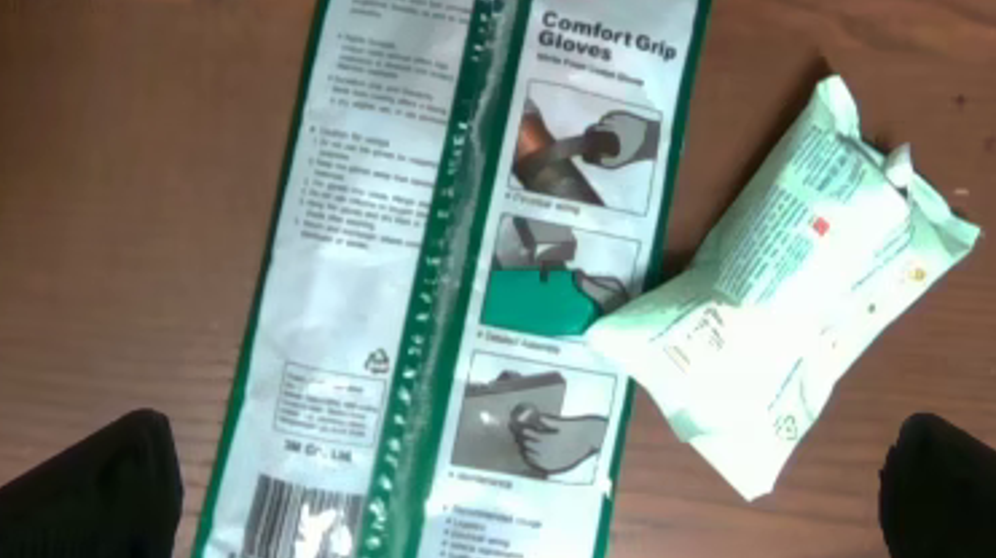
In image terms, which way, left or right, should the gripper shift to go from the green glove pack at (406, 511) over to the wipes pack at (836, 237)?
Right.

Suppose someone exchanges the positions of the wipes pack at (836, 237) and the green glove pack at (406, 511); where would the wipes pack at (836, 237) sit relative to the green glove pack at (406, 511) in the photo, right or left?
Left.

